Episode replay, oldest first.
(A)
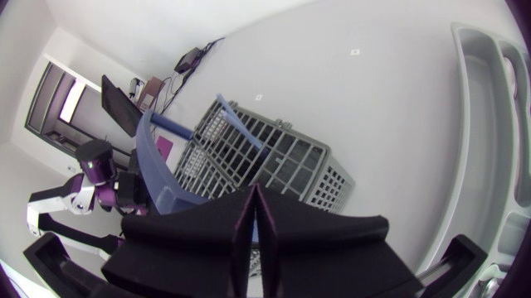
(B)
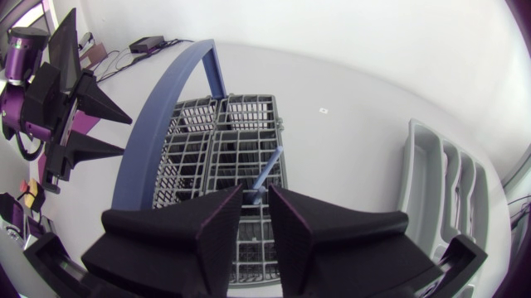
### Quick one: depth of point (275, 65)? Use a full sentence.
The picture puts point (275, 65) at a depth of 557 mm.

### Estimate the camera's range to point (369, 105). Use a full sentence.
Seen from the camera, point (369, 105) lies at a depth of 413 mm.

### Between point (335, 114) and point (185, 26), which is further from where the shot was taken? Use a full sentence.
Of point (185, 26) and point (335, 114), the one farther from the camera is point (185, 26).

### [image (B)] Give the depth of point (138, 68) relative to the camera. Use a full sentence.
The scene depth at point (138, 68) is 669 mm.

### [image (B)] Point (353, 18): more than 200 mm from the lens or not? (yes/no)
yes

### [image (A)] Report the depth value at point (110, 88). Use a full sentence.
Along the camera's viewing axis, point (110, 88) is 710 mm out.

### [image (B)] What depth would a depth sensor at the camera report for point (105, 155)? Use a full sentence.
Point (105, 155) appears at a camera distance of 159 mm.

